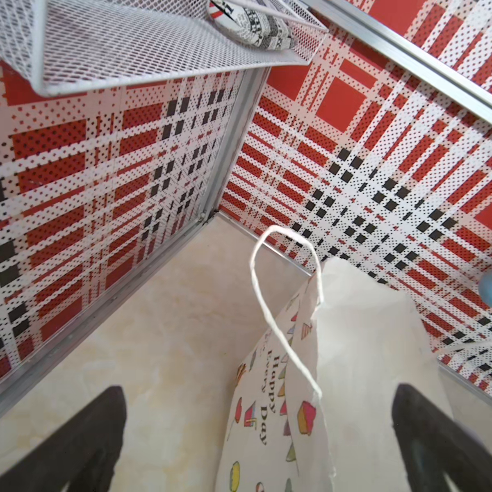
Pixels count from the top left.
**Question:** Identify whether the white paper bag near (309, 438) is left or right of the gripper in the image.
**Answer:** Right.

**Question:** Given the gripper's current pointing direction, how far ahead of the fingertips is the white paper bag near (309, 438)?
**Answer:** 47 mm.

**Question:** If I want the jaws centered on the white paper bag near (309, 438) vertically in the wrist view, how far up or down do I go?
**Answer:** Down by 104 mm.

